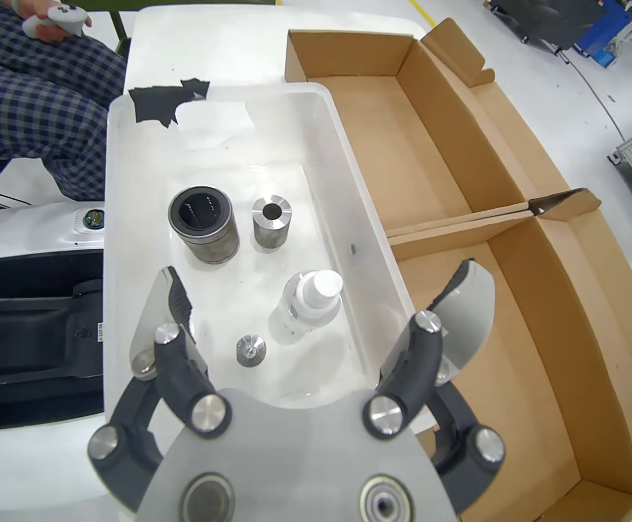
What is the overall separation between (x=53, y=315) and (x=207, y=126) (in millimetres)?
545

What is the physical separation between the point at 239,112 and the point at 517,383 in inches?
16.56

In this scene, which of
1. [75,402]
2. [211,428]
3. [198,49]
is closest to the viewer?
[211,428]

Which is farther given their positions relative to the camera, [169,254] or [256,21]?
[256,21]

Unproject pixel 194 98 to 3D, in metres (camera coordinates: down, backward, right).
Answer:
(-0.136, -0.205, -0.102)

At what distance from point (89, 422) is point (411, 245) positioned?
1.863 ft

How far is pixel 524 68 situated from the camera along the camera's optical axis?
6.121ft

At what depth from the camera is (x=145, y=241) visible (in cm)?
21.9

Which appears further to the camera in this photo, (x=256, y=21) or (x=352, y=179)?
(x=256, y=21)

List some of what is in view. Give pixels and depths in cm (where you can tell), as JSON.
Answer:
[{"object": "bearing", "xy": [203, 230]}, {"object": "box wall", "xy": [444, 173], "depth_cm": 33.9}, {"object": "bottle", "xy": [312, 297]}]

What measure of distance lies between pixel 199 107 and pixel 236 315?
199 millimetres

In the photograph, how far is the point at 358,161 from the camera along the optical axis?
324mm

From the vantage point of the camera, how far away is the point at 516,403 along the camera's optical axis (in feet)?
0.790

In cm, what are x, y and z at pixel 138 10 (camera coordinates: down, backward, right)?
(-74.8, -65.4, -52.9)

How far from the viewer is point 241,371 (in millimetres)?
217

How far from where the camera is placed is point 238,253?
0.840 feet

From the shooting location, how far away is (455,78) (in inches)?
15.66

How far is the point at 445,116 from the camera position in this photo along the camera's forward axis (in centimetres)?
33.3
